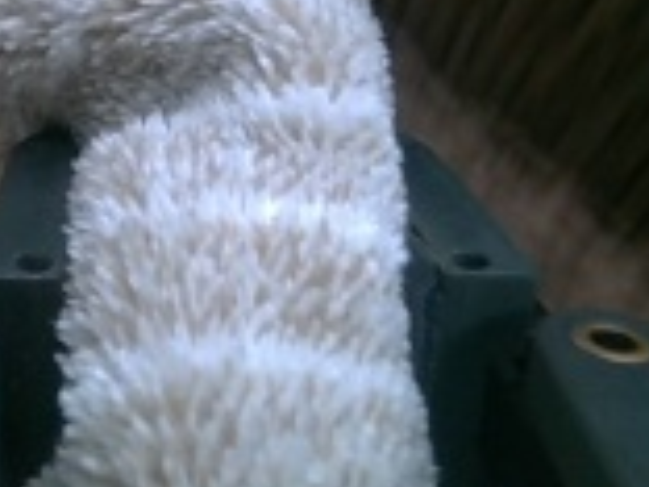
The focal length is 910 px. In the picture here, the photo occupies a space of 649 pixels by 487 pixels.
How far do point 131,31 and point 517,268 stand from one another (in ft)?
0.136

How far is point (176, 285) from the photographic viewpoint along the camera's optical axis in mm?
76

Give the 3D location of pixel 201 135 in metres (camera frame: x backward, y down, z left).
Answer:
(-0.083, -0.010, 0.011)

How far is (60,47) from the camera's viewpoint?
8.7 cm

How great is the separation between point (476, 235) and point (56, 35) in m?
0.045

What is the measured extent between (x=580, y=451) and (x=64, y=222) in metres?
0.046

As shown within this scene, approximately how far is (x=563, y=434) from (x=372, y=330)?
0.016 meters

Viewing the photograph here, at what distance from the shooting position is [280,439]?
7.0cm

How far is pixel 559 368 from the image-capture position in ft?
0.247

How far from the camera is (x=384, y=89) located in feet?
0.301

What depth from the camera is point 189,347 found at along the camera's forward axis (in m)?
0.073

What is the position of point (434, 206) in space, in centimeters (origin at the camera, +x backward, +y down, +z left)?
(-9.2, -0.4, -1.0)

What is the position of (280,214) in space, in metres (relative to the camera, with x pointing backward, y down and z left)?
(-0.080, -0.003, 0.004)

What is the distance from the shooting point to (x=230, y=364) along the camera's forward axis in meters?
0.073

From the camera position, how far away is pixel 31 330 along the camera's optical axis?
75mm

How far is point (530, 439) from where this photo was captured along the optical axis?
80mm
